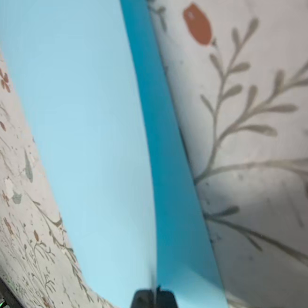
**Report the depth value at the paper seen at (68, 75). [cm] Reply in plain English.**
The estimated depth of the paper seen at (68, 75) from the camera is 11.3 cm.

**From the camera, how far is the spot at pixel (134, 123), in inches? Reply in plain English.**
The spot at pixel (134, 123) is at a depth of 3.8 in.

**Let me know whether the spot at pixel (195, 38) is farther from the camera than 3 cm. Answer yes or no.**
Yes.

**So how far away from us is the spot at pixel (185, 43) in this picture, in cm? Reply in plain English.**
The spot at pixel (185, 43) lies at roughly 7.5 cm from the camera.

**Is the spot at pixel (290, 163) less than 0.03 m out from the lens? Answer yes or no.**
No.

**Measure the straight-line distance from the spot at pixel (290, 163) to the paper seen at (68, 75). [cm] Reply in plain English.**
In the real scene, the spot at pixel (290, 163) and the paper seen at (68, 75) are separated by 8.1 cm, point to point.

